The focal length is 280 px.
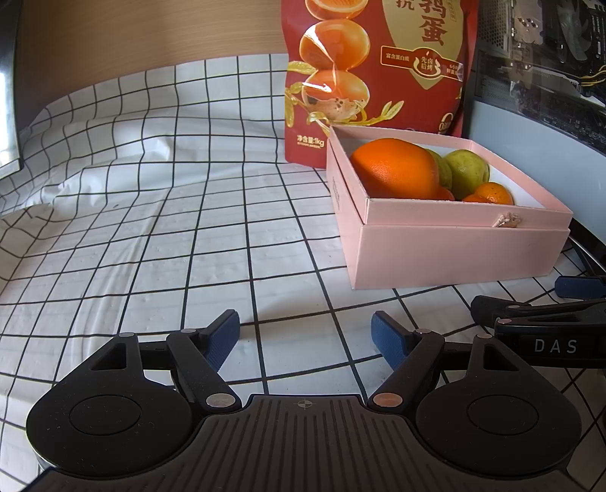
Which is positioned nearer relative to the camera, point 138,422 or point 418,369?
point 138,422

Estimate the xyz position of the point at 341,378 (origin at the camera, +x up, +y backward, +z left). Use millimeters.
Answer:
(-68, -137, -20)

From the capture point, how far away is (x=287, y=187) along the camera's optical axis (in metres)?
0.325

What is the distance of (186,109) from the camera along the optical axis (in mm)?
357

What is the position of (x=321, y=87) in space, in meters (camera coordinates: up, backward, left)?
(0.201, -0.310, -0.024)

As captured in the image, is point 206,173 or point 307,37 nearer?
point 307,37

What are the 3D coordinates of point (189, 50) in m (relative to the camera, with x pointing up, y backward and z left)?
(0.292, -0.315, 0.167)

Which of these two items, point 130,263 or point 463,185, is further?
point 463,185

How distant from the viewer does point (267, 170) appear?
0.370 metres

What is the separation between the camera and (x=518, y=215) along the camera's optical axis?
0.514 ft

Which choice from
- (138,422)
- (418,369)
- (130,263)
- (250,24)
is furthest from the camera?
(250,24)

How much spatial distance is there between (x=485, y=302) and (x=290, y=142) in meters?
0.318

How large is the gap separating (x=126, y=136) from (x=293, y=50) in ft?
0.824

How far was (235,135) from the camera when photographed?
0.360 meters

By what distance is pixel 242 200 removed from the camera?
0.298 m

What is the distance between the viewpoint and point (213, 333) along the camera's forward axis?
0.348 ft

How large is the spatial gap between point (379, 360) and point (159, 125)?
37.5 centimetres

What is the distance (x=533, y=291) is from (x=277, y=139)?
0.365 m

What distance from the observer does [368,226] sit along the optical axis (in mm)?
158

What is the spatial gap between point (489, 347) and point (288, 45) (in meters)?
0.382

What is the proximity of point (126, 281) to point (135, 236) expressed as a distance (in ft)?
0.223

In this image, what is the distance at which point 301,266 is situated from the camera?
211mm

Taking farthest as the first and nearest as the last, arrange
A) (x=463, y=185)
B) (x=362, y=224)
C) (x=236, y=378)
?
(x=463, y=185)
(x=362, y=224)
(x=236, y=378)
